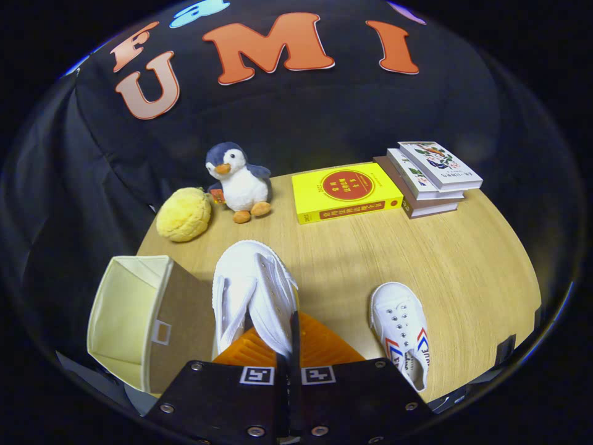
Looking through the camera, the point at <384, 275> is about 346 mm away.
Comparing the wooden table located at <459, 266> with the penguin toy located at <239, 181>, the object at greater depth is the penguin toy.
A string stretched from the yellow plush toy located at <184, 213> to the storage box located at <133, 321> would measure 327 mm.
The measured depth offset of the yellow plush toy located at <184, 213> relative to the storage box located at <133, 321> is 173 mm.
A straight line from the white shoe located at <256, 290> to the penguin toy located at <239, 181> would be 406 mm long.
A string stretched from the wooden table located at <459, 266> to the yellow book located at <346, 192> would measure 332 mm.
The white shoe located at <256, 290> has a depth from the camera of 118 mm.
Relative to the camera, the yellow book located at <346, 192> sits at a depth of 476 mm.
